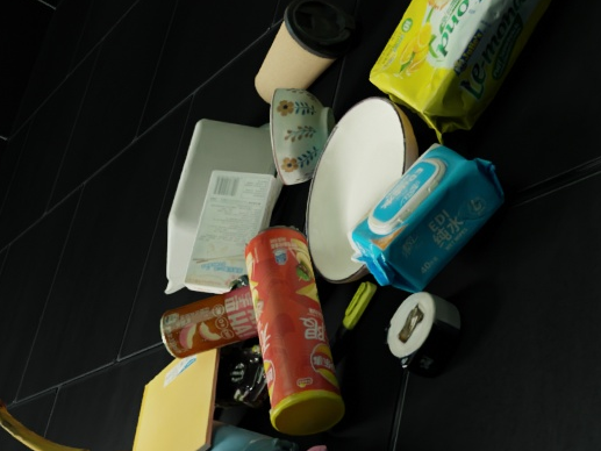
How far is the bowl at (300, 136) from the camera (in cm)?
124.6
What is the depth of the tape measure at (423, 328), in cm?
93.4
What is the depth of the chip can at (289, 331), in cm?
107.2
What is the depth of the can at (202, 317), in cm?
119.3
